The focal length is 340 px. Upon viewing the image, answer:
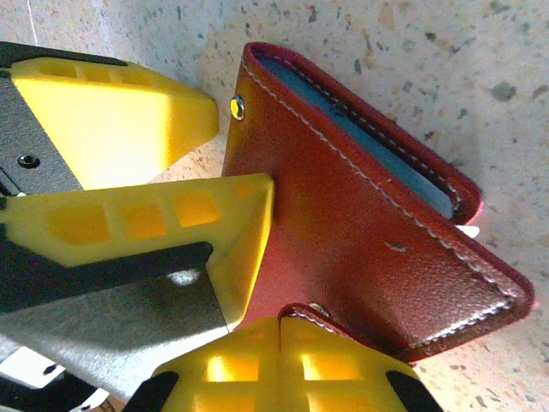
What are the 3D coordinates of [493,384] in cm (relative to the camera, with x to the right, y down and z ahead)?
(5.9, 4.8, 9.1)

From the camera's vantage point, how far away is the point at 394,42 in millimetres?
70

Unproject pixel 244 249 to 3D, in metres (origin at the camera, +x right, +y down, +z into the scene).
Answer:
(-0.007, 0.009, 0.077)

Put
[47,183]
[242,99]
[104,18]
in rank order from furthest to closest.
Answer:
[104,18], [47,183], [242,99]

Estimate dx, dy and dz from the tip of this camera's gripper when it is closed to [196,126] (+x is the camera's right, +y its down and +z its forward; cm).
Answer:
(-3.1, -6.6, 3.3)

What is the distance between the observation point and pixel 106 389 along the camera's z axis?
3.04 inches

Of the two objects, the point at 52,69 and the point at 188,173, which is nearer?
the point at 52,69

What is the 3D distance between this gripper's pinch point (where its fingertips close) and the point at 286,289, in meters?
0.020

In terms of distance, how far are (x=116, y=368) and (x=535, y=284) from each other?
3.65 inches

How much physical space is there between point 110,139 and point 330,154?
0.081 metres

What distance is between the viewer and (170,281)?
62 millimetres

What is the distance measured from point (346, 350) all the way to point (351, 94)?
58 mm

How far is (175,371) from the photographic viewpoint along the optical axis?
0.209 ft

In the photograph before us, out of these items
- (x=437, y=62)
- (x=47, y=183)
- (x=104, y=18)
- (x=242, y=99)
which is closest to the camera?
(x=437, y=62)

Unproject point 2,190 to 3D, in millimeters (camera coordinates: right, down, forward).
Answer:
(-91, -6, 110)

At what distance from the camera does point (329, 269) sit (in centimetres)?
9.0

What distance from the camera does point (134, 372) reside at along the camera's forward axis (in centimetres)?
7.8

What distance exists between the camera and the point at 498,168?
6.7 centimetres

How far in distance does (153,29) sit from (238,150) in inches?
2.77

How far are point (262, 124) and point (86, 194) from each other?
4.5 cm

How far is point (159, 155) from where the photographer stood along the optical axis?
0.128 meters

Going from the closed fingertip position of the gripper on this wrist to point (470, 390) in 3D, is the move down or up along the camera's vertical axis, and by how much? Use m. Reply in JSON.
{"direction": "down", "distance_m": 0.018}

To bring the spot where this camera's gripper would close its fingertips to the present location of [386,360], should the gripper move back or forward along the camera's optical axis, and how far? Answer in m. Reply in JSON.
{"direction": "back", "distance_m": 0.027}

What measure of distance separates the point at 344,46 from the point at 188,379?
0.078 m

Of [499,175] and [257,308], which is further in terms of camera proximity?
[257,308]

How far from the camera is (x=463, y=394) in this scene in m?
0.100

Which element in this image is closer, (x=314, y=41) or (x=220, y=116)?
(x=314, y=41)
